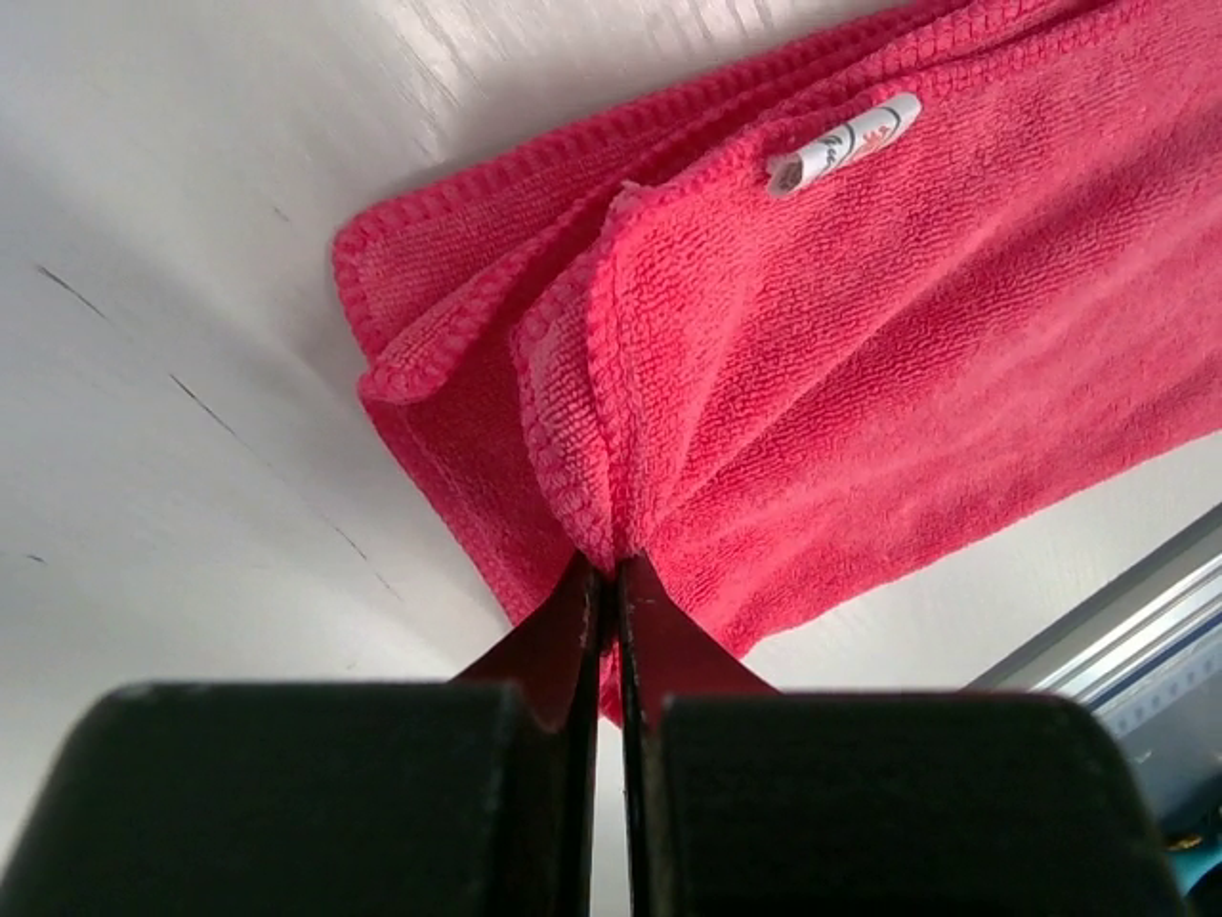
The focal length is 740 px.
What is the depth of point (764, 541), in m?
0.18
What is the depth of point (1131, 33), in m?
0.14
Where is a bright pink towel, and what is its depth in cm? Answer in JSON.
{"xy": [795, 396], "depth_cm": 15.0}
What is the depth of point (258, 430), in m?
0.14
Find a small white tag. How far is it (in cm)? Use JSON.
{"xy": [875, 128], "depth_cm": 12.3}
